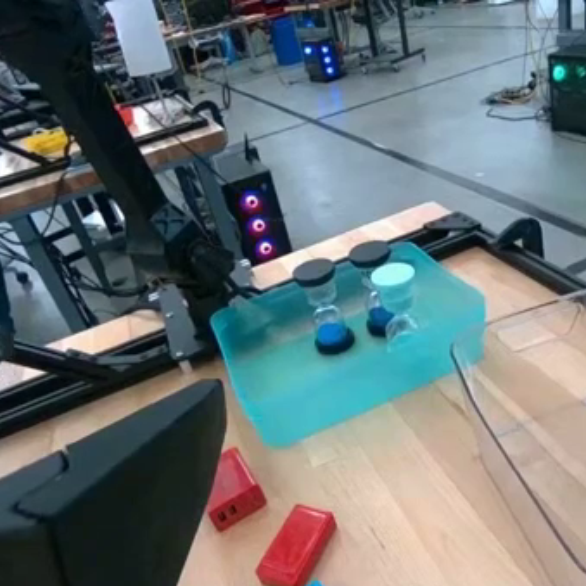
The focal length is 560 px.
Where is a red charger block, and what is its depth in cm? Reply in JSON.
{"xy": [294, 552], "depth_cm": 40.9}
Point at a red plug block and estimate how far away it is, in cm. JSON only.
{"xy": [237, 498], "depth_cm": 45.5}
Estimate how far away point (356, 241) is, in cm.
87.7
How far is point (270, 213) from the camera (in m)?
2.531
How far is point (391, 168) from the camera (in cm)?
356.5
